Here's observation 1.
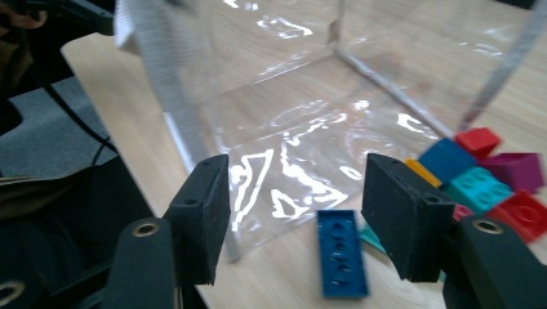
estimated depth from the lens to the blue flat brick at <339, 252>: 20.8 cm
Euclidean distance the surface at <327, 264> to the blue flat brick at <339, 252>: 1.3 cm
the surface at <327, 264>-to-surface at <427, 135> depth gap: 8.0 cm
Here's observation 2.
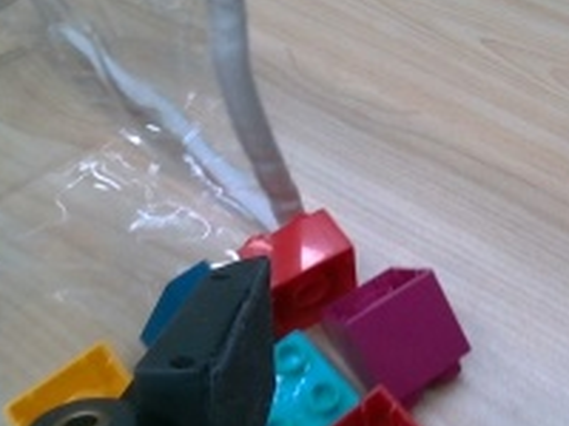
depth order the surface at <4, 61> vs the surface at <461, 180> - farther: the surface at <4, 61>
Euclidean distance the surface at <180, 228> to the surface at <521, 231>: 12.7 cm
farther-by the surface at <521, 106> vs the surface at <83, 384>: 7.5 cm
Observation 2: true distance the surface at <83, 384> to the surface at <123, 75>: 16.6 cm
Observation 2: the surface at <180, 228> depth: 24.1 cm
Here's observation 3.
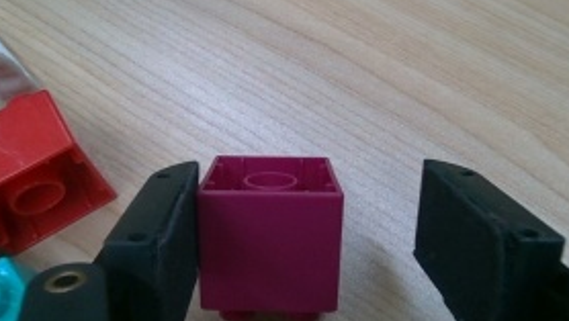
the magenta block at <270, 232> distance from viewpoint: 8.1 cm
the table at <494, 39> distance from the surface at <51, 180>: 14.4 cm
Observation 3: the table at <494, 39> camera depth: 15.4 cm
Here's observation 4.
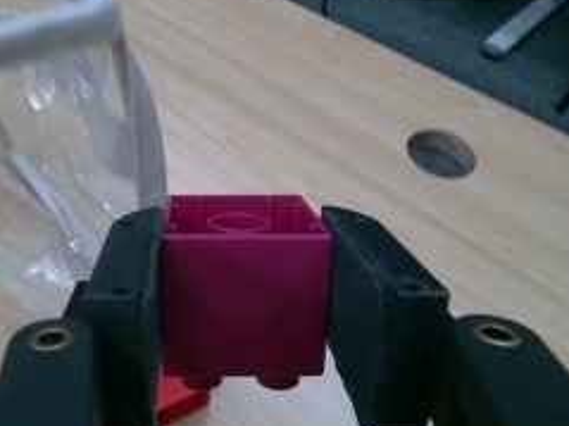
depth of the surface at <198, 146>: 36.9 cm
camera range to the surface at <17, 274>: 28.6 cm
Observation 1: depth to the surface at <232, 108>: 32.6 cm
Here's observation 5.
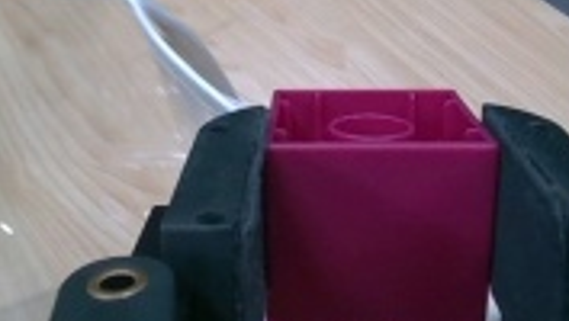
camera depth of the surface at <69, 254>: 41.5 cm
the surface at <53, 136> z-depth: 47.1 cm
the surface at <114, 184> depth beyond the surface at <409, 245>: 35.0 cm
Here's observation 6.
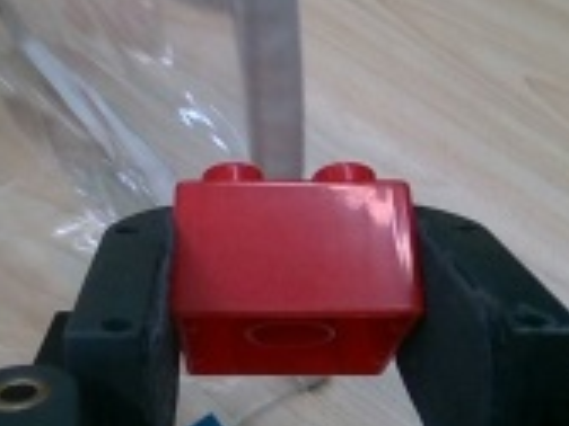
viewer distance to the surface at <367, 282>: 9.5 cm
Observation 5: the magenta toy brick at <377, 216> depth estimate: 9.4 cm
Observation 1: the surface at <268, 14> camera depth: 47.2 cm
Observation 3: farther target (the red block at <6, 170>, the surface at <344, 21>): the surface at <344, 21>
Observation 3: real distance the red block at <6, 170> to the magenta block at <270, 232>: 6.1 cm
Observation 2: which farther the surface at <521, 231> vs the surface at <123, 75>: the surface at <123, 75>
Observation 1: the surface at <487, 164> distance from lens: 23.7 cm
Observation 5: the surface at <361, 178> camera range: 9.3 cm
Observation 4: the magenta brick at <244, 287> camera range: 9.4 cm
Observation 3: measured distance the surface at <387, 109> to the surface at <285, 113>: 3.2 cm
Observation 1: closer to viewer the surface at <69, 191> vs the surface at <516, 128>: the surface at <516, 128>
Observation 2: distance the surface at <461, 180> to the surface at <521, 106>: 5.2 cm
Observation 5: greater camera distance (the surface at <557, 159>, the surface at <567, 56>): the surface at <567, 56>
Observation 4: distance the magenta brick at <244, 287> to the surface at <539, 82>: 162.8 cm
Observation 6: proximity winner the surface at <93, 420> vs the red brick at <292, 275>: the surface at <93, 420>
